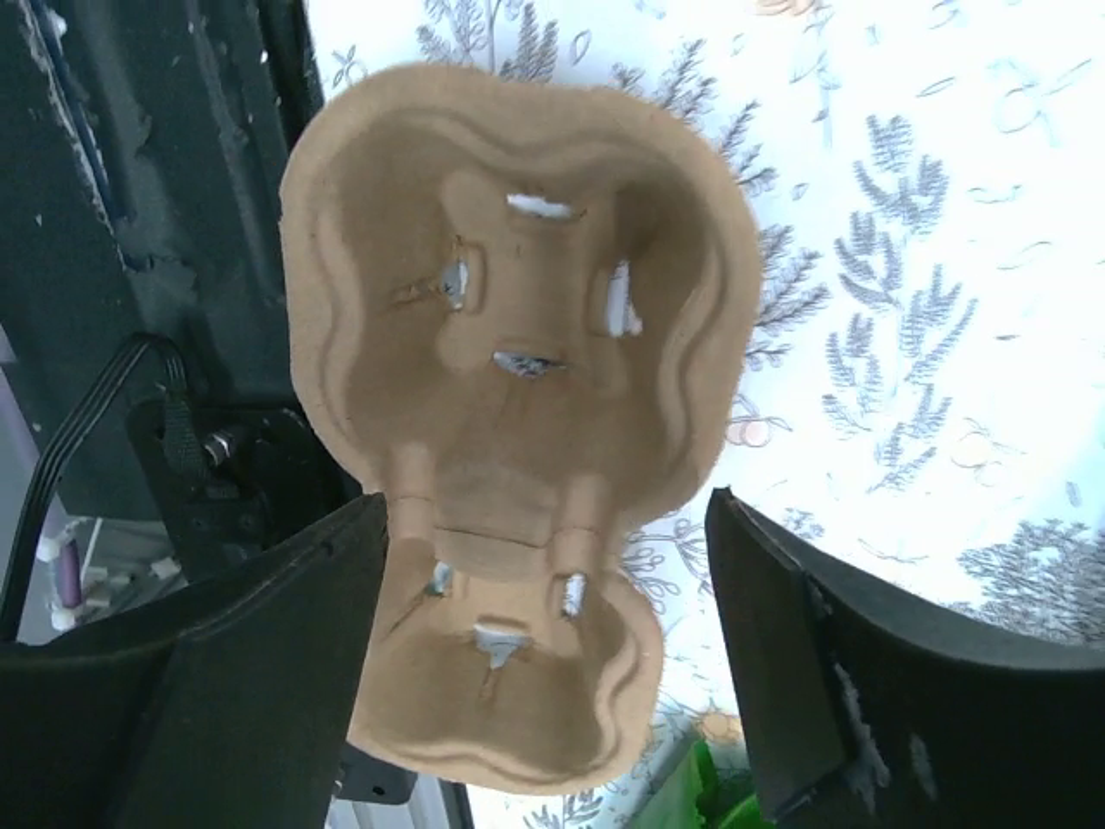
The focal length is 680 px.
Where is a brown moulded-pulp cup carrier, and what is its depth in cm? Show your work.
Position in the image: (470, 208)
Edge pixels: (303, 403), (713, 462)
Apparent size = √((713 − 303)² + (462 − 403)²) = 414 px
True size ≈ 10.1 cm
Distance from the camera = focal length × true size / apparent size = 680 × 10.1 / 414 = 16.6 cm
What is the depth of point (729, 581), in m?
0.132
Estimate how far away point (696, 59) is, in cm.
15.9
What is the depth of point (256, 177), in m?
0.192
